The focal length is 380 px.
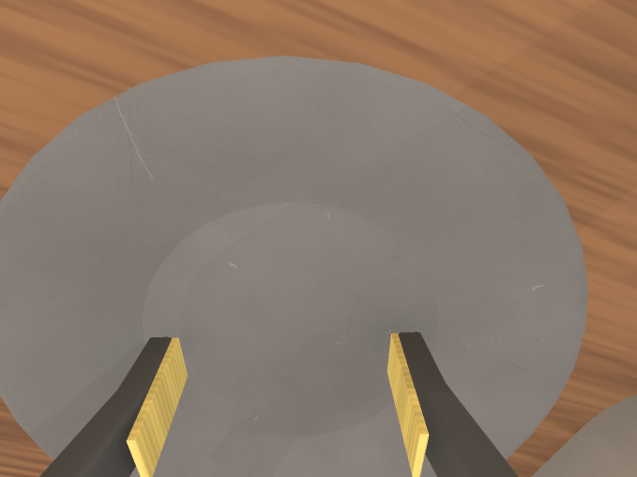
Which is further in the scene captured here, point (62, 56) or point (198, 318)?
point (198, 318)

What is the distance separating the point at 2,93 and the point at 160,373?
96mm

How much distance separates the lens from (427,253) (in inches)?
5.27

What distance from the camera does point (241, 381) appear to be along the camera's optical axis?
0.516 feet

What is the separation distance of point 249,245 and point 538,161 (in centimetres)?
10.1

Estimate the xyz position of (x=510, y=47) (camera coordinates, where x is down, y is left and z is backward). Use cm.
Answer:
(-5.6, -5.6, -11.2)

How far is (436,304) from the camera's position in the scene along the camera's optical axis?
0.146m

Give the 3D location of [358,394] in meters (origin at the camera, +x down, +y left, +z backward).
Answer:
(0.067, -0.017, -0.164)

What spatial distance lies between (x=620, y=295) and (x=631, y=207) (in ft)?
0.128

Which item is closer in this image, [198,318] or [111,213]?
[111,213]

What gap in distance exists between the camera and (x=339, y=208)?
12.6 cm

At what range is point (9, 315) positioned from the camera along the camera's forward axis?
0.384ft

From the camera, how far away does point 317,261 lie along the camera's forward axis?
135 mm

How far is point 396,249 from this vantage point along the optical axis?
0.441ft

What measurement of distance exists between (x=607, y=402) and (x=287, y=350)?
156 mm

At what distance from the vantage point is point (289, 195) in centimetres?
12.2

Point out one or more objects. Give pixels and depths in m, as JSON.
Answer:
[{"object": "plate", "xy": [281, 273], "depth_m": 0.136}]
